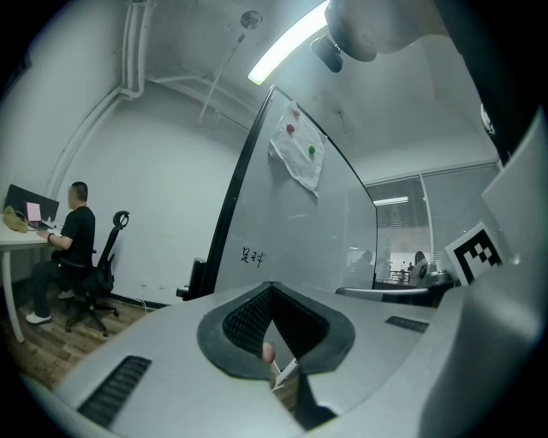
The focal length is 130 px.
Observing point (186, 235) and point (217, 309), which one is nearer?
point (217, 309)

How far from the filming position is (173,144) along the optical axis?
54.84 inches

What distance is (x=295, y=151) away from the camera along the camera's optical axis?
1.012 ft

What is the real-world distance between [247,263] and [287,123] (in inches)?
14.06

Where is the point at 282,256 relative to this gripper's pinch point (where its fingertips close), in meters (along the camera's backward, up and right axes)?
(-0.154, -0.025, 0.015)

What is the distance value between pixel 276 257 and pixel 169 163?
6.381 ft

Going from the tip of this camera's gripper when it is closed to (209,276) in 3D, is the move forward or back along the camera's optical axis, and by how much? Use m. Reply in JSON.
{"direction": "forward", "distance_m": 0.064}

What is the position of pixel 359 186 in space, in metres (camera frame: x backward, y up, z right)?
(-0.586, 0.172, 0.454)

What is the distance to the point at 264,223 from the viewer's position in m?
0.242

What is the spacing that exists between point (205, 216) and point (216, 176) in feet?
2.027

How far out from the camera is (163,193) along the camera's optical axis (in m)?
1.331

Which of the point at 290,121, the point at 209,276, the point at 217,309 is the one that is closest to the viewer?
the point at 217,309

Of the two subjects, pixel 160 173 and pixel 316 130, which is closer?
pixel 316 130

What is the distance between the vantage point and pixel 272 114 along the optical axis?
0.911 feet

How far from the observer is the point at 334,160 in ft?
1.426

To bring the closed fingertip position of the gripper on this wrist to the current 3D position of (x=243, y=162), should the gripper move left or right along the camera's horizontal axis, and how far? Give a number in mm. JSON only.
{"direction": "left", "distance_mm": 61}

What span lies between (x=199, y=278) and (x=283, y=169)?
0.880 feet

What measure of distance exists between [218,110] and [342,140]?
2377 mm

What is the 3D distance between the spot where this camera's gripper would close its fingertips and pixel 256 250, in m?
0.125

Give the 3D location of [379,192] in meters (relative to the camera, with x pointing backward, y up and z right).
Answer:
(-1.473, 0.364, 1.500)

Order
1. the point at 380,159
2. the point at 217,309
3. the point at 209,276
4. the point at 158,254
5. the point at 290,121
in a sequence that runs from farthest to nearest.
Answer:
the point at 380,159, the point at 158,254, the point at 290,121, the point at 209,276, the point at 217,309

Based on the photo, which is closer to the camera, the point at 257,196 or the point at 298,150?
the point at 257,196

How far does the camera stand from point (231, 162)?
193.1cm

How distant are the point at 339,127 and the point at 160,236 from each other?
3.301m

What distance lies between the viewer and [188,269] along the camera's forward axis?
1465mm

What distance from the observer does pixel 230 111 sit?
1.801 metres

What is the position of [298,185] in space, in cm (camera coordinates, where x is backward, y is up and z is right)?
(-30.4, 8.2, 6.4)
